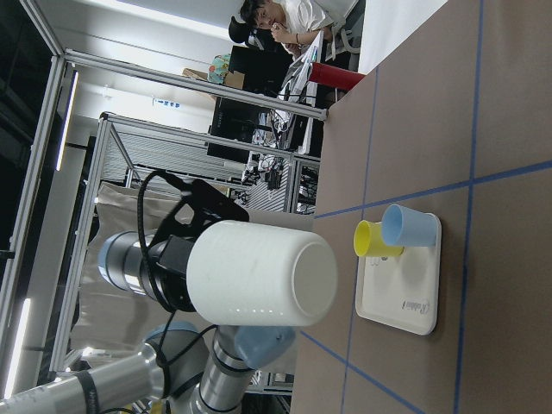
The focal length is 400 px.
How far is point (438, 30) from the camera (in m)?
0.83
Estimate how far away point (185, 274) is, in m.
0.38
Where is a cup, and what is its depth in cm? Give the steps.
Location: (368, 243)
Edge pixels: (378, 222), (378, 256)
Apparent size = 256 - 222 = 34 px
Real size ≈ 6.9 cm
Depth = focal length * real size / apparent size = 400 * 6.9 / 34 = 81.2 cm
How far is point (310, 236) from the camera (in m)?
0.29
